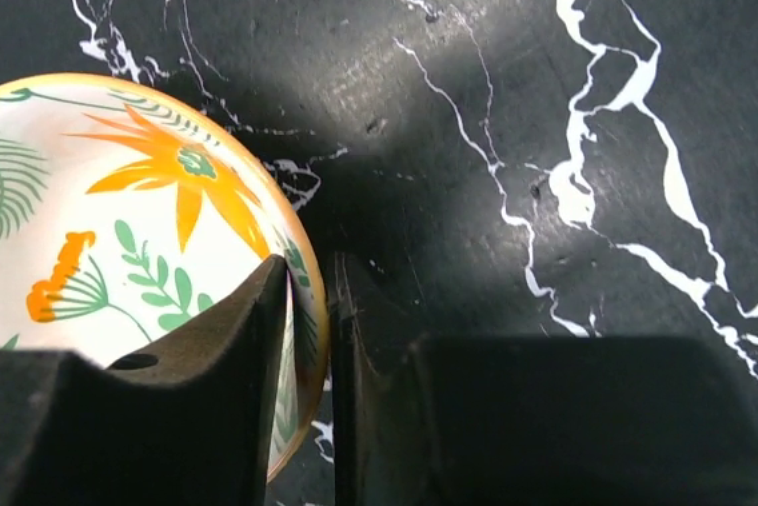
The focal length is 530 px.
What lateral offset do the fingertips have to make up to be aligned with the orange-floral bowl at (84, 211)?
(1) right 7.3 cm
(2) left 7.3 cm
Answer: (2)
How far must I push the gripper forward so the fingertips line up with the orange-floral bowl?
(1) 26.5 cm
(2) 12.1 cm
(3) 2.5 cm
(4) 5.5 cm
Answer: (3)
